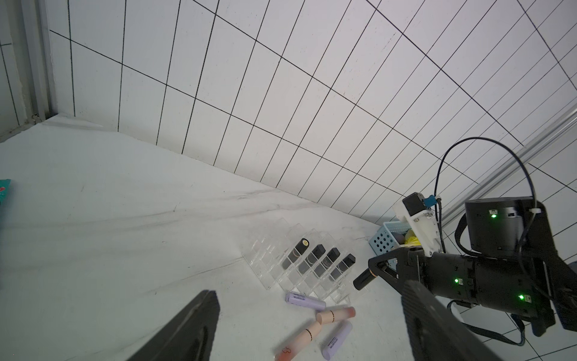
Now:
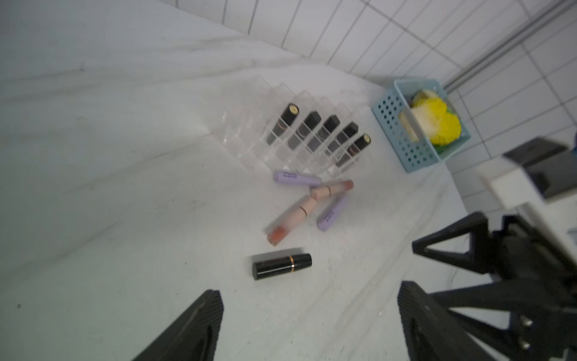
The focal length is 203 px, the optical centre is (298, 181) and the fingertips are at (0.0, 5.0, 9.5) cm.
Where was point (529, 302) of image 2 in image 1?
out of view
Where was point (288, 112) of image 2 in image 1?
[301, 245]
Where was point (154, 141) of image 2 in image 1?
[204, 260]
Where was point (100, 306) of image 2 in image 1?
out of view
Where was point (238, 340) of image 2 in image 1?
out of view
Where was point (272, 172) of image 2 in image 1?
[284, 293]
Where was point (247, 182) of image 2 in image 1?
[264, 300]
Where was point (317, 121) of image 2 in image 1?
[322, 252]
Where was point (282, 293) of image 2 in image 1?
out of view
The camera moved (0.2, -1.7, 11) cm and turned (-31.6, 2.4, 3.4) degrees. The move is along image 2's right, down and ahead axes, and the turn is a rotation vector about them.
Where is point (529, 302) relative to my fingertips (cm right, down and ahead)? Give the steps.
Same point in image 1: out of view, so can't triangulate
Depth by eye ~ 14.6 cm
Right of the camera ~ 16.7 cm
Down from the camera ~ 8.2 cm
From the fingertips = (right, down, depth) - fingertips = (16.7, 8.2, 14.6) - (0.0, 5.0, 9.5) = (16.7, 3.2, 5.1) cm
Between the fingers? no
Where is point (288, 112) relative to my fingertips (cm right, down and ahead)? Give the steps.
Same point in image 1: (301, 245)
Lens distortion: small, but non-square pixels can throw off triangulation
Depth by eye ~ 28.5 cm
Right of the camera ~ -1.3 cm
Down from the camera ~ -9.0 cm
From the fingertips = (right, down, depth) - fingertips = (-1.3, -9.0, 28.5) - (0.0, 5.0, 9.5) = (-1.3, -14.0, 19.0) cm
Between the fingers? no
